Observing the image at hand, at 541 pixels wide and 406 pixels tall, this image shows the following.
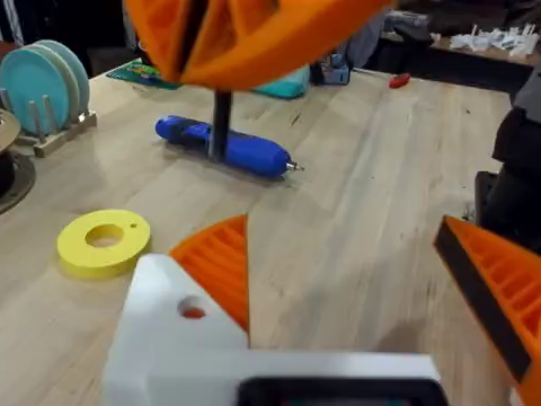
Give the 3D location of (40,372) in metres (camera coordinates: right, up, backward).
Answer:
(-0.170, -0.125, -0.291)

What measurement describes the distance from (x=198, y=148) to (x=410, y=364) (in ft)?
1.62

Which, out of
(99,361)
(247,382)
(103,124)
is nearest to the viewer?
(247,382)

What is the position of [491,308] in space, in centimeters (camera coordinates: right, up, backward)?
(8.7, -4.2, -16.7)

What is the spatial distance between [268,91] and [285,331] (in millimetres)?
526

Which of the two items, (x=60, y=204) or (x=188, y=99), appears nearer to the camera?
(x=60, y=204)

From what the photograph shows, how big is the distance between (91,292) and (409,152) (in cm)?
47.6

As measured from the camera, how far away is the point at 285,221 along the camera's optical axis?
18.19 inches

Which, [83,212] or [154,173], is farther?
[154,173]

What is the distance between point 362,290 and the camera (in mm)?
386

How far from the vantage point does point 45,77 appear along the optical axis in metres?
0.54

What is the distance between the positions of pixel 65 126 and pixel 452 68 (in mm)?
1713

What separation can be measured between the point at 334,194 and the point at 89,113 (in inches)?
15.42

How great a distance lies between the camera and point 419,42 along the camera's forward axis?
164.7 centimetres

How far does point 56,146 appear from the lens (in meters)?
0.56

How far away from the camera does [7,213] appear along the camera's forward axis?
1.427 feet

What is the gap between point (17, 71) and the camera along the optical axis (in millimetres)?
539

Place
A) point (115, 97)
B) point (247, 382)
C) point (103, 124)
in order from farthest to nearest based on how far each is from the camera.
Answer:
point (115, 97), point (103, 124), point (247, 382)

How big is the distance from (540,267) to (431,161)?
0.45m

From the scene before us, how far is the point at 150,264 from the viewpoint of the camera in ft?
0.48

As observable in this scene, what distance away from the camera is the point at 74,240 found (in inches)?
15.24

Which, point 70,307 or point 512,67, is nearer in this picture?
point 70,307

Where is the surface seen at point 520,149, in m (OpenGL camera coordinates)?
(0.225, 0.048, -0.387)
